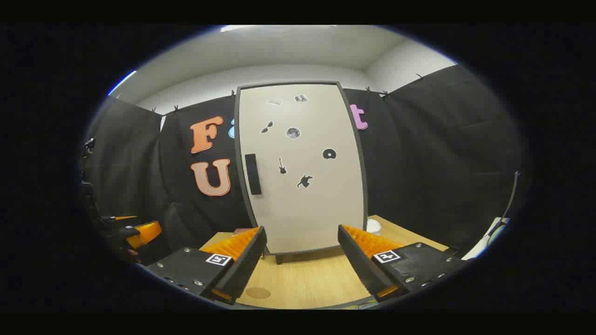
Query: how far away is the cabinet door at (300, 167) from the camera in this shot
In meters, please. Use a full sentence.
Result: The cabinet door at (300, 167) appears at a camera distance of 0.384 metres.
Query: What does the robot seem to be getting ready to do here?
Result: Possibly open the cabinet door
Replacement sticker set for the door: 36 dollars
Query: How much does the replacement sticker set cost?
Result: The replacement sticker set costs 36 dollars.
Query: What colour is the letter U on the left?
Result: The letter U is a pinkish orange.
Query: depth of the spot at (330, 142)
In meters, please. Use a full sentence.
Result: The image puts the spot at (330, 142) at a depth of 0.381 metres.
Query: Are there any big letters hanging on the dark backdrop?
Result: Yes, there are large letters on the dark backdrop.
